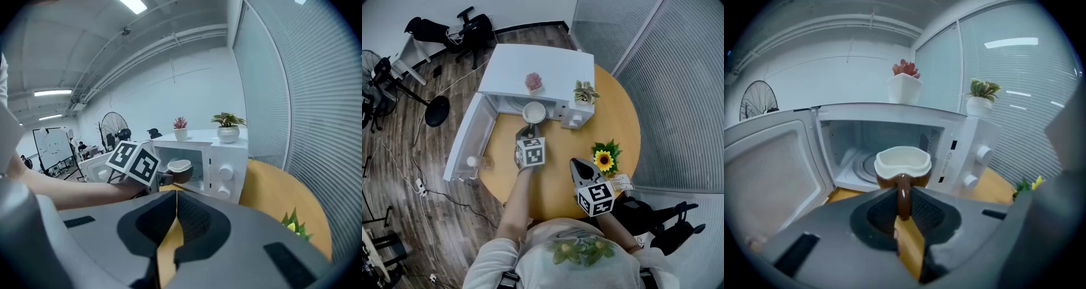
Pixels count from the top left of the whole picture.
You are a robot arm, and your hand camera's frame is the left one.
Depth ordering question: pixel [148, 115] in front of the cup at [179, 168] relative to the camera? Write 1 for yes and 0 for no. 0
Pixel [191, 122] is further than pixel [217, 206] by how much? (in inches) 77.0 inches.
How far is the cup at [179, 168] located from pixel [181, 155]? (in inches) 14.3 inches.
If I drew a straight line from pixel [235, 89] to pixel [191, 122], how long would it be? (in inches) 45.2 inches.
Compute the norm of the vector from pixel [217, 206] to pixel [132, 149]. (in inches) 6.3 inches.
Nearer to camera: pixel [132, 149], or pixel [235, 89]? Pixel [132, 149].
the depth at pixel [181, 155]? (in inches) 27.1 inches.
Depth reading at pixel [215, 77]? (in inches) 64.0 inches.
